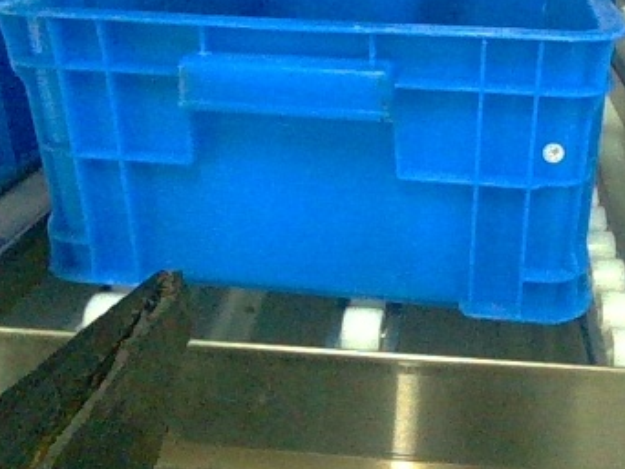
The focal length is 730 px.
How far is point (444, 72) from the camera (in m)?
0.349
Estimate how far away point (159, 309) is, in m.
0.089
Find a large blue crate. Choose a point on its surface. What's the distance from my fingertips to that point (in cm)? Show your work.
Where the fingertips would meet: pixel (482, 302), depth ~ 10.1 cm
Large blue crate: pixel (317, 123), depth ~ 36.8 cm
Forward = object depth - fingertip depth = 36.8 - 10.1 = 26.7 cm
Right of the fingertips ~ -5.9 cm
Down from the fingertips ~ -3.0 cm
Straight-line distance = sqrt(forward**2 + right**2 + down**2) = sqrt(26.7**2 + (-5.9)**2 + (-3.0)**2) = 27.5 cm
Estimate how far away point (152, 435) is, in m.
0.089
